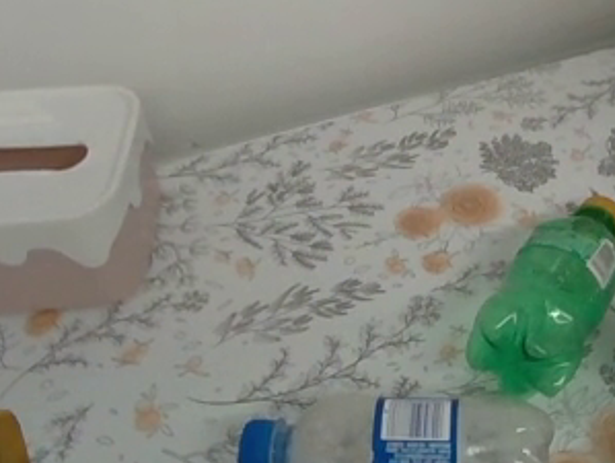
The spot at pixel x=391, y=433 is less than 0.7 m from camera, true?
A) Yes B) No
A) Yes
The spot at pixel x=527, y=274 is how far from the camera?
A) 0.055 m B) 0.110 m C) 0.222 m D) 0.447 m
D) 0.447 m
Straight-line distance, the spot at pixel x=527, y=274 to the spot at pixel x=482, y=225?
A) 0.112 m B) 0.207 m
A) 0.112 m
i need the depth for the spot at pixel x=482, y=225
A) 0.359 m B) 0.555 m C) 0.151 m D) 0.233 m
B) 0.555 m
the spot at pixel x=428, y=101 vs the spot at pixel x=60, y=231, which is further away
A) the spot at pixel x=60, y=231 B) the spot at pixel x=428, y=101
B) the spot at pixel x=428, y=101
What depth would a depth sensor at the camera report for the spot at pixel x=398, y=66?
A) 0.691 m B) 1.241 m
A) 0.691 m
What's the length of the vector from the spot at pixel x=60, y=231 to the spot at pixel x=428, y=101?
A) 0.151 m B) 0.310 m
B) 0.310 m
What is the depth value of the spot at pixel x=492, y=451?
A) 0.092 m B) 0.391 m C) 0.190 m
B) 0.391 m
